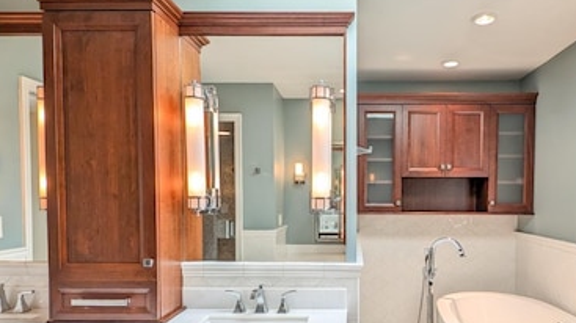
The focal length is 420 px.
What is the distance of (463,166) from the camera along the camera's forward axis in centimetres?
349

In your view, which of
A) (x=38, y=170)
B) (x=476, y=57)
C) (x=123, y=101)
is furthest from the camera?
(x=476, y=57)

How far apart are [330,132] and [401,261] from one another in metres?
2.07

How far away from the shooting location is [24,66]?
7.62 feet

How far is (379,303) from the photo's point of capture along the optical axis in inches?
145

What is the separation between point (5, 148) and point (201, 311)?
129 centimetres

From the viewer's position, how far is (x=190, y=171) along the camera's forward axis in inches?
82.5

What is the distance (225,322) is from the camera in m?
1.92

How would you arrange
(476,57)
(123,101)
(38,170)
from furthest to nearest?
(476,57) > (38,170) > (123,101)

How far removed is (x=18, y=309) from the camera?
2143mm

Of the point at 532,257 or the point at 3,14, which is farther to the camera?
the point at 532,257

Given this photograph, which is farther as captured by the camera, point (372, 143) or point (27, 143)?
point (372, 143)

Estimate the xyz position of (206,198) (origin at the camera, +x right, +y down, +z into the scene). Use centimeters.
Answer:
(-38, 19, 208)

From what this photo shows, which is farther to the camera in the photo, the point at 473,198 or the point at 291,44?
the point at 473,198

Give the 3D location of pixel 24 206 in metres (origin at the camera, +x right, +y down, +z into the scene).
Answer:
(-1.29, 0.24, 2.28)

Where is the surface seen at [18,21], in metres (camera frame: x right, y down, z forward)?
(-1.29, -0.67, 2.35)

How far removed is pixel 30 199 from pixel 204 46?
116cm

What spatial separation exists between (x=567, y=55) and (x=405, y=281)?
226 centimetres

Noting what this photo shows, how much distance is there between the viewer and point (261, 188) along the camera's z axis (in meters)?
2.17

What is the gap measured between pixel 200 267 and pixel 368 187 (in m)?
1.97

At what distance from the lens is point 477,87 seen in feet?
12.5

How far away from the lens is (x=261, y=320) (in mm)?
1889

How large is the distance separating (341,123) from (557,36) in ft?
5.95
